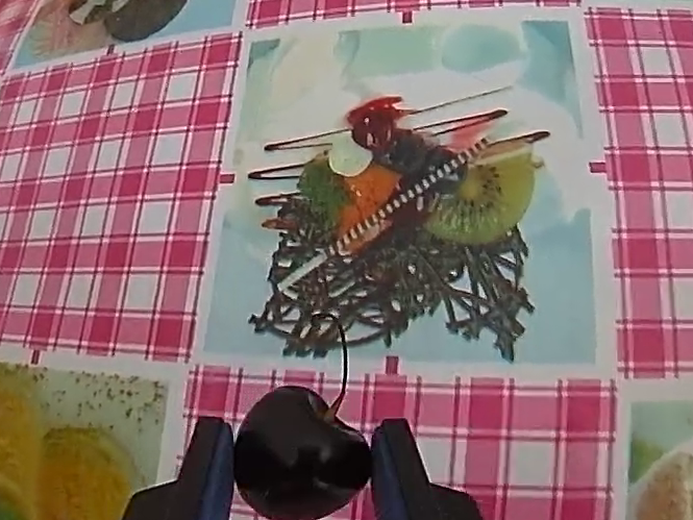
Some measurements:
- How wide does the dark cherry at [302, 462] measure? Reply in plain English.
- Maybe 26 mm.
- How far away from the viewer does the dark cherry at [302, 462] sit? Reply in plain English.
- About 116 mm from the camera.
